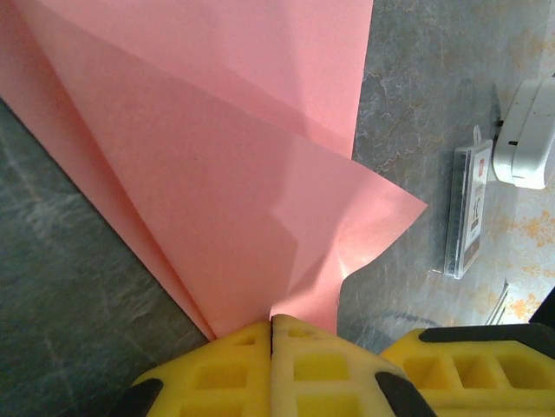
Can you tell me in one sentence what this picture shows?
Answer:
Yellow and black gripper fingers are at the edge of a folded pink sheet on a mottled grey surface, with a clear flat case and a white rounded object off to the right.
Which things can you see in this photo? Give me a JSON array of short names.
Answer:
["pink sheet", "yellow gripper fingers", "clear flat case", "white rounded device", "grey mottled surface"]
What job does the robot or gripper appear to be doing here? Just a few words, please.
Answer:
Gripping or folding pink paper
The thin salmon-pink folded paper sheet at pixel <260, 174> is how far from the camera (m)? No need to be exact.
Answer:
about 0.08 m
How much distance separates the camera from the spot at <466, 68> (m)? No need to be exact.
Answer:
about 0.21 m
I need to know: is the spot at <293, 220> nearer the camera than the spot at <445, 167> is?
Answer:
yep
